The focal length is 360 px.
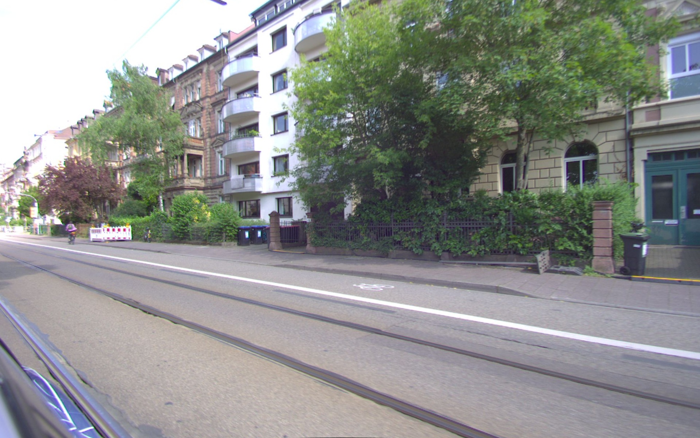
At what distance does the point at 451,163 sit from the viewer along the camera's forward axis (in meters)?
11.4

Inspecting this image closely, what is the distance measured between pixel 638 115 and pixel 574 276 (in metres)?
8.05

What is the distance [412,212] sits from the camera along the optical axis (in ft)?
39.9

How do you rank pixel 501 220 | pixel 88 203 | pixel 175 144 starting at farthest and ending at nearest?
1. pixel 88 203
2. pixel 175 144
3. pixel 501 220

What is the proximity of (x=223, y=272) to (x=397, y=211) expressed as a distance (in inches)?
238

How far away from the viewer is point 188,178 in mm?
31620

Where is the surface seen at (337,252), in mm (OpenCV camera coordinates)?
(-297, 1332, 14296)

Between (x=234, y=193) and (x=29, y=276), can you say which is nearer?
(x=29, y=276)

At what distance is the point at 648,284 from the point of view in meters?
7.52

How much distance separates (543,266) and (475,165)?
359 cm

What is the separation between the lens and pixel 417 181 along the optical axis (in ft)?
37.2

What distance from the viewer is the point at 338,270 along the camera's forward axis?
10.6m

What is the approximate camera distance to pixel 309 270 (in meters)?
11.4

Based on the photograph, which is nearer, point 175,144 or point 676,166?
point 676,166

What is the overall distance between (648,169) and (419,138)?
8.56 m

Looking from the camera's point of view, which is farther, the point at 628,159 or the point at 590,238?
the point at 628,159

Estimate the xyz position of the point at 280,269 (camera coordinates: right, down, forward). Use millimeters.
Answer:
(-2069, 1629, 11756)

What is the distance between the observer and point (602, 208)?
8.56m

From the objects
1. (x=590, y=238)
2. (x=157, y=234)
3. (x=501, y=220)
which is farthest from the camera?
(x=157, y=234)

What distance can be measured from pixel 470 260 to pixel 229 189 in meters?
21.4

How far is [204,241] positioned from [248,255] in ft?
23.2

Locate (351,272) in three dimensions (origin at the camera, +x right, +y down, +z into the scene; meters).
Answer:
(0.20, 1.50, 10.26)

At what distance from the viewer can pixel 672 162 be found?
12.3 meters
